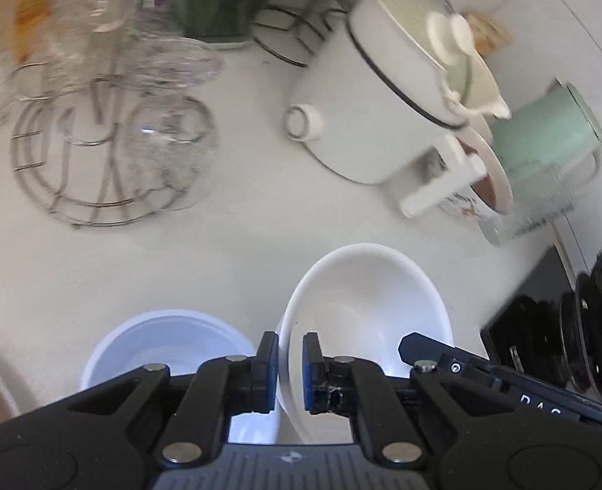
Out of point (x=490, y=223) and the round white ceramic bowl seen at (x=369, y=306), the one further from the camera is point (x=490, y=223).
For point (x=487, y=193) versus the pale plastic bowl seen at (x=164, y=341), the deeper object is point (x=487, y=193).
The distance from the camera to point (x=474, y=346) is 437 millimetres.
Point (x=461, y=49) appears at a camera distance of 301 millimetres.
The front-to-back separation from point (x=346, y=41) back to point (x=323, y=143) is 71 millimetres.
